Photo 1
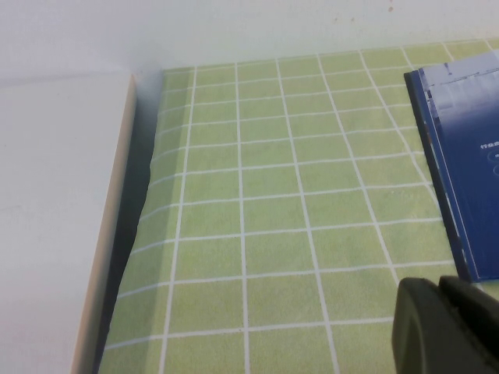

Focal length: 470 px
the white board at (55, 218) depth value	38.4 cm
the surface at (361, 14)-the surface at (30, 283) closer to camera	The surface at (30, 283)
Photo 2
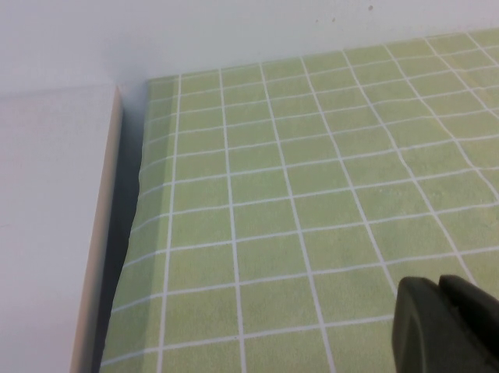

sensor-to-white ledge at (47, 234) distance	38.4 cm
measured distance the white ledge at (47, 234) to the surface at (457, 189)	32.7 cm
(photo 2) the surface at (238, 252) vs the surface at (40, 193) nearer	The surface at (238, 252)
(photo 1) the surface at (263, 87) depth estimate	52.7 cm
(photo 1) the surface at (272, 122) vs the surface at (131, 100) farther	The surface at (131, 100)
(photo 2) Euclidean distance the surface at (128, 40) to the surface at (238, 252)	33.6 cm
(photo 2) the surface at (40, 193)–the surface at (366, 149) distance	29.7 cm
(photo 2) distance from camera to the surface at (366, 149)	41.3 cm
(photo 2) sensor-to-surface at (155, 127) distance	49.6 cm
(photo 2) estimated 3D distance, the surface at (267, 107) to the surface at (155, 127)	12.0 cm
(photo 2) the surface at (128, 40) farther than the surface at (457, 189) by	19.3 cm
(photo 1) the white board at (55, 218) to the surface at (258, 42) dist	32.1 cm
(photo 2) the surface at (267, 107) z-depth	49.7 cm
